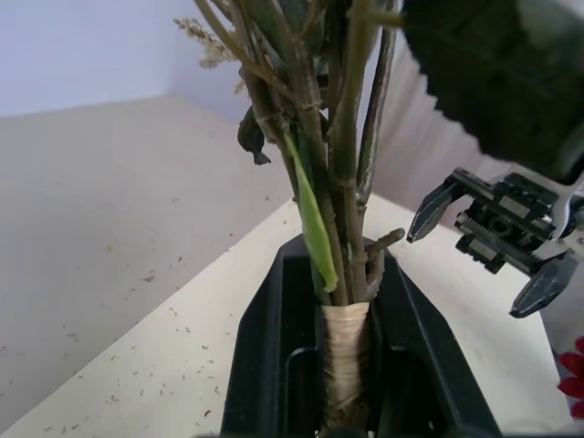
The spot at (x=108, y=245) from the spot at (x=86, y=355), distance? [centimeters] Round it. Reply in plain English.
The distance is about 13 centimetres.

Looking at this photo, is the spot at (x=108, y=245) farther from the camera than the spot at (x=538, y=221)? True or false?
True.

Taking the spot at (x=541, y=282) as the closer one, how much farther is the spot at (x=110, y=352)? [centimeters] Round it. Reply in plain English.
Roughly 6 centimetres.

Is it the case that the spot at (x=171, y=337) is closer to the camera than the spot at (x=8, y=367)? True or false?
False.

How far off is the spot at (x=171, y=337) from the spot at (x=538, y=221)? [centimeters] Round it. Reply in plain English.
About 29 centimetres apart.

For this image, determine the depth of the spot at (x=86, y=355). [centimeters] Round it. Reply in plain English.
Roughly 26 centimetres.

